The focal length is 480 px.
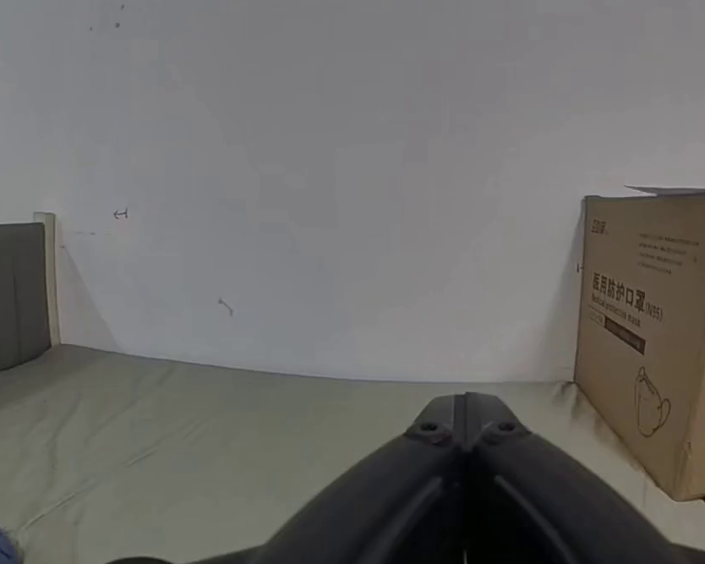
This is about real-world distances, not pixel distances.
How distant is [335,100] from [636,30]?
2.777 ft

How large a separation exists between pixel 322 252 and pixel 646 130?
915 millimetres

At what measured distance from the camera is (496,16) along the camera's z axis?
106.0 cm

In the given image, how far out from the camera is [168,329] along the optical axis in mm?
1314

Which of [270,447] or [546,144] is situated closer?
[270,447]

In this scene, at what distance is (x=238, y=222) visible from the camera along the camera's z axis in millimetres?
1239

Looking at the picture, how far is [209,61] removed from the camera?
3.892ft

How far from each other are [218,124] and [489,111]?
71.1 cm

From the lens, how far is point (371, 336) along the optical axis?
123.8cm

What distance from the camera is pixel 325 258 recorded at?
1222mm

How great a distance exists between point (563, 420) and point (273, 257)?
80.0 cm

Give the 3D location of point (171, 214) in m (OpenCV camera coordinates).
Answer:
(-0.500, -0.167, 1.263)

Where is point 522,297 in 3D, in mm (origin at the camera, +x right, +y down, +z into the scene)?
(431, 46, 1174)

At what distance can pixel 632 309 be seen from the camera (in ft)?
2.713

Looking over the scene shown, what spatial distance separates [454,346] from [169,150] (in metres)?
0.919

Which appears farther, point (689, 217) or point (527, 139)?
point (527, 139)

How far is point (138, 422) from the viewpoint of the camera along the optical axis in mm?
914

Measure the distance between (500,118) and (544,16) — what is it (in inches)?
12.29

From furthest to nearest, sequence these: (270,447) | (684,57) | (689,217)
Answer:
(684,57) > (270,447) > (689,217)

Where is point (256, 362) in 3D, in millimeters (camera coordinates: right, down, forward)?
(-262, 218, 1291)

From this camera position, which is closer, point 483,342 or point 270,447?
point 270,447

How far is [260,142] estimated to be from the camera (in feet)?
3.935

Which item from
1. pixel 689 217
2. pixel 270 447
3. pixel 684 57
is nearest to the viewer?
pixel 689 217
